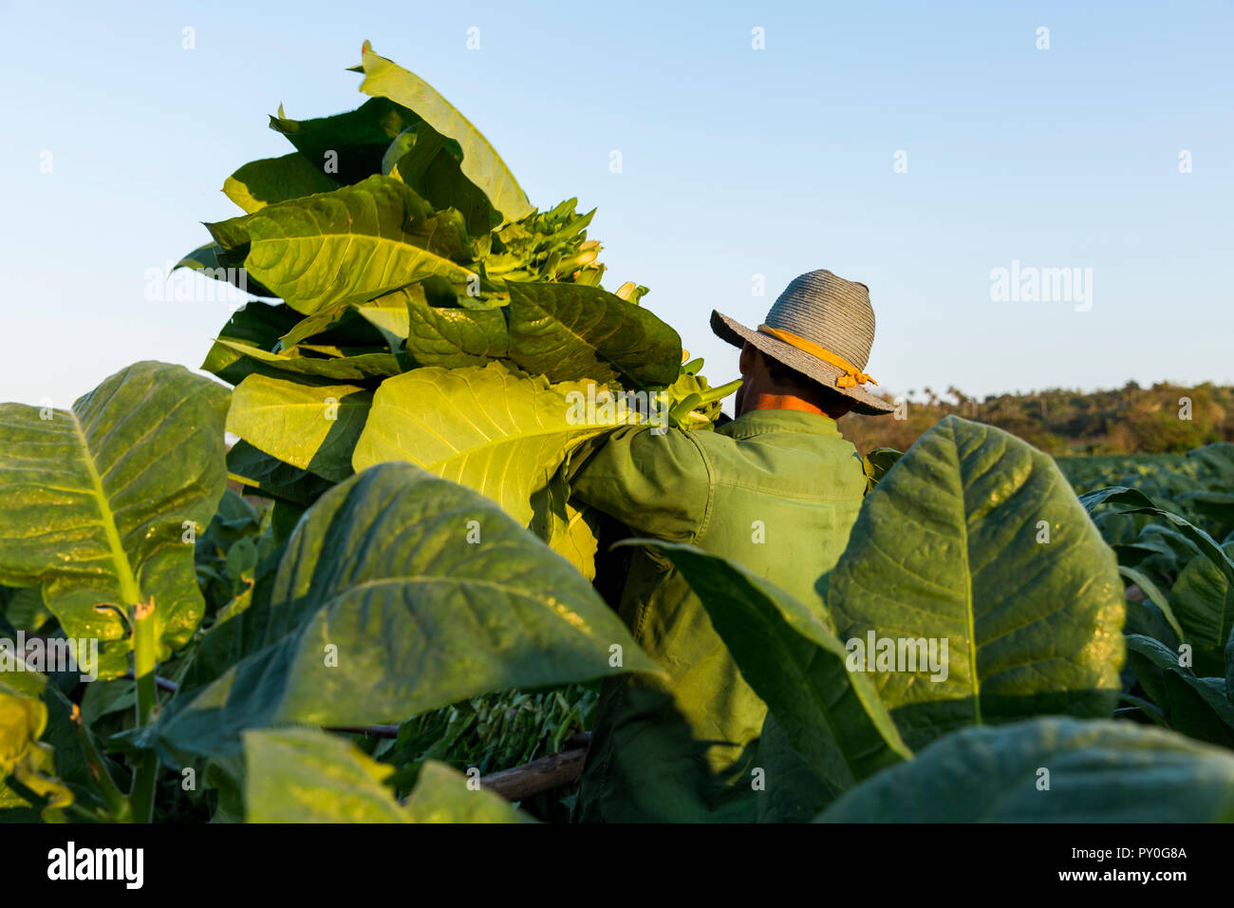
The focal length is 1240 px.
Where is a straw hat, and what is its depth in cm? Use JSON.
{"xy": [817, 335], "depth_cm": 219.8}
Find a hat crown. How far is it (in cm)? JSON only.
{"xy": [827, 314], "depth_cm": 220.9}
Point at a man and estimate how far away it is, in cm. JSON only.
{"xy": [738, 519], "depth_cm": 184.8}
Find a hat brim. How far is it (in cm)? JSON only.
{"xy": [797, 364], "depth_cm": 210.9}
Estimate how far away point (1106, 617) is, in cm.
105.6
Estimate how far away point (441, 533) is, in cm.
99.3
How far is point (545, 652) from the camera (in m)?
0.920
